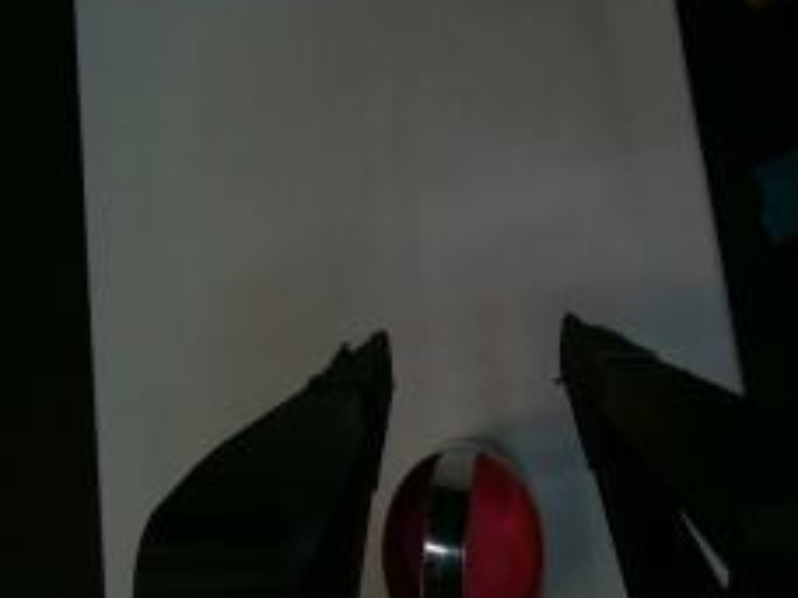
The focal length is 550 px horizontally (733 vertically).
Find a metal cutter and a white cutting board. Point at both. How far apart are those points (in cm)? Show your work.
Metal cutter: pixel (456, 568), depth ≈ 14.2 cm
White cutting board: pixel (351, 124), depth ≈ 22.0 cm
Difference across the image ≈ 11.2 cm
Depth difference = 22.0 - 14.2 = 7.8 cm
Total distance = √(difference across the image² + depth difference²) = √(11.2² + 7.8²) = 13.6 cm
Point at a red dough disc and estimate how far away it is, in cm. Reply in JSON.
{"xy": [498, 543], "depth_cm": 18.4}
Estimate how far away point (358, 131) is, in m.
0.22
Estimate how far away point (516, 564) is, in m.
0.18
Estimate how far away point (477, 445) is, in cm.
18.7
